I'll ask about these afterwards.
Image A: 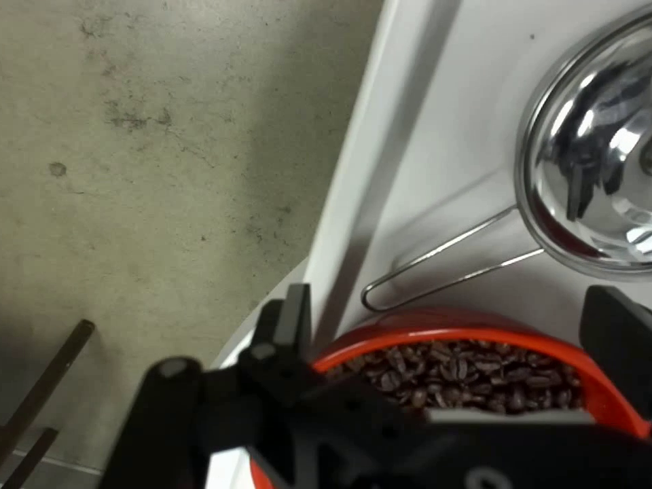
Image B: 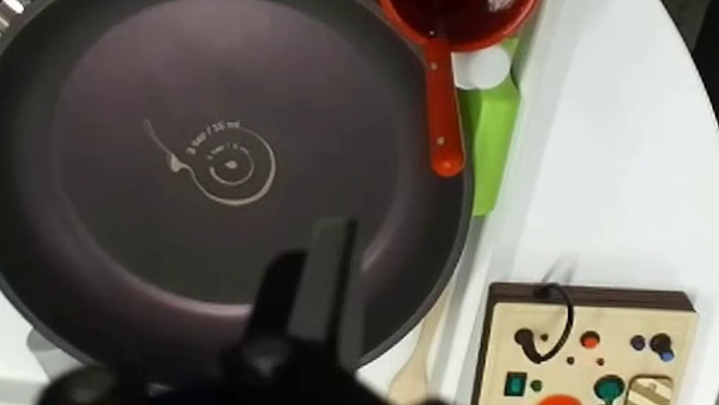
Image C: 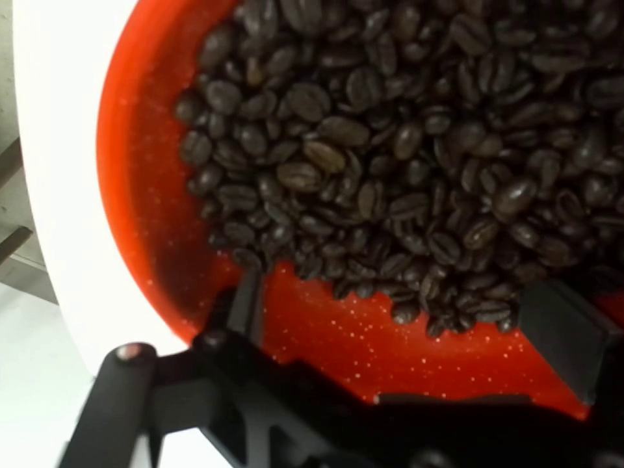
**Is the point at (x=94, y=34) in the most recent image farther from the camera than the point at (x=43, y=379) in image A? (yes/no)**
no

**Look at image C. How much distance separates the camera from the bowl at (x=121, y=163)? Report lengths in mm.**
approximately 132 mm

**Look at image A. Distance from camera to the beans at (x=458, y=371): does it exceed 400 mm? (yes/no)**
no

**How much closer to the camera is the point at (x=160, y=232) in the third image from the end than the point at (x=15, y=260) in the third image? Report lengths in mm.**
316 mm

